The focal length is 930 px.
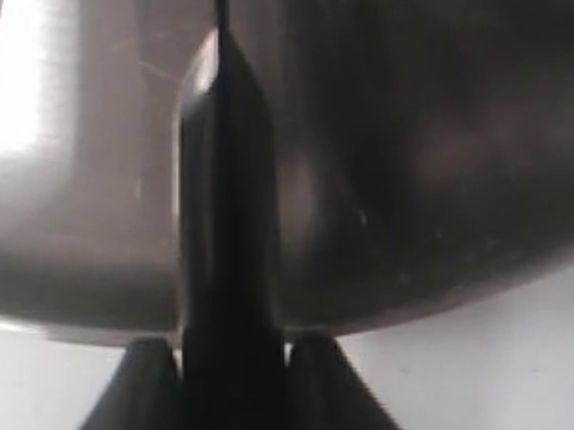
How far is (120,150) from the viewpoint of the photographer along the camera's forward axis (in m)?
0.154

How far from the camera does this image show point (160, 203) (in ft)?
0.509

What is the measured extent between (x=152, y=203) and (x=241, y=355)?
2.10 inches

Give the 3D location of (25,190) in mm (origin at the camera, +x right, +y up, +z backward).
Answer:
(-45, 4, -157)

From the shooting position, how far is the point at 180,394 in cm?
10.8

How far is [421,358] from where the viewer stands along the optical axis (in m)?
0.173

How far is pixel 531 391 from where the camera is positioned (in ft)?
0.567

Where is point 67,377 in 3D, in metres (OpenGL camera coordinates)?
(-0.044, -0.033, -0.188)

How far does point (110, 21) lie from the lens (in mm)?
146

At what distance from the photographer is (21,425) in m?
0.195

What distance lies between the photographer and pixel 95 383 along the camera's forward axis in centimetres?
18.7

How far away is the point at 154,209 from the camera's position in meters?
0.156

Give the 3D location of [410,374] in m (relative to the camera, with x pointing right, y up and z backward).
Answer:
(0.022, -0.029, -0.175)

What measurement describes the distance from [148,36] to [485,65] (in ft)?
0.171
